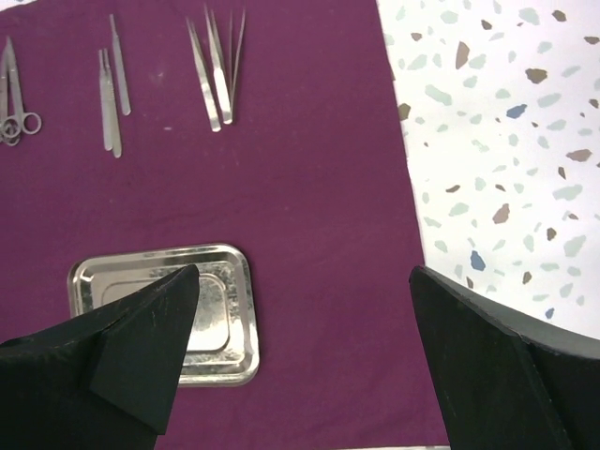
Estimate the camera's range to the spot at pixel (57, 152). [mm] Around 472 mm.
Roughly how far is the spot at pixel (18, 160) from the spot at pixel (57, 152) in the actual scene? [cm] Estimated: 6.3 cm.
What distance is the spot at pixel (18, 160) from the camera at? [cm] The camera is 48.4 cm from the spot at pixel (18, 160).
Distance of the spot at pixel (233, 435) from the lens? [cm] Estimated at 43.0 cm.
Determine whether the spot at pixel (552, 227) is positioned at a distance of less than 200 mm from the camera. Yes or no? no
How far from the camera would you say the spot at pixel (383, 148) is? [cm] 38.9 cm or so.
